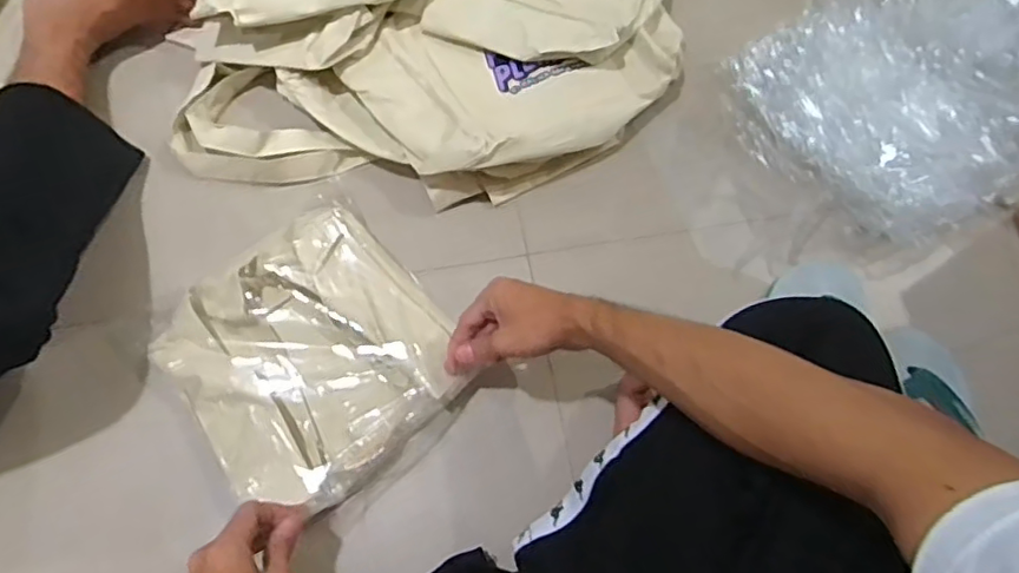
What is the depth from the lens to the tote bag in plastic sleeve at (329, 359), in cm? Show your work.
Edge pixels: (205, 436), (424, 291)
Actual size parallel to the image plane ≈ 25.9 cm
Size in the image = √((424 − 205)² + (436 − 291)²) = 263 px
Focal length ≈ 680 px
Distance from the camera = focal length × actual size ÷ size in the image = 680 × 25.9 ÷ 263 = 67.0 cm
